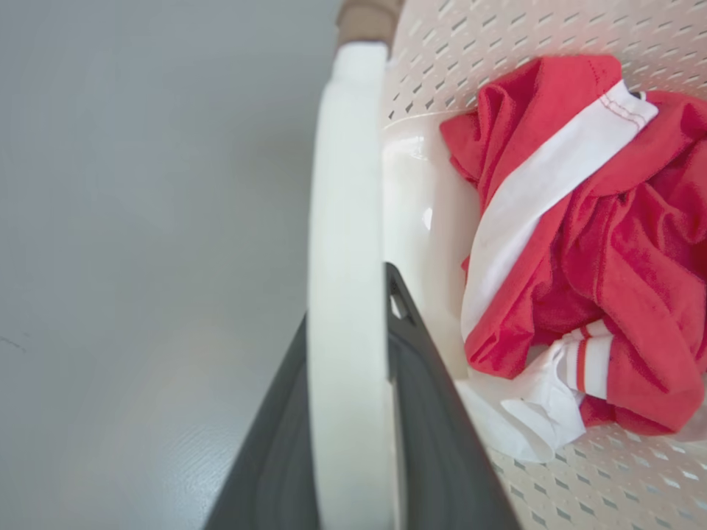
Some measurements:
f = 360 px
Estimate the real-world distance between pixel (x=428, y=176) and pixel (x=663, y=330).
approx. 4.8 in
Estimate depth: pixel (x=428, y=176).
approx. 7.4 in
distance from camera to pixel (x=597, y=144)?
approx. 5.9 in
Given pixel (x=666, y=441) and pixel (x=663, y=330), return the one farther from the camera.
pixel (x=666, y=441)
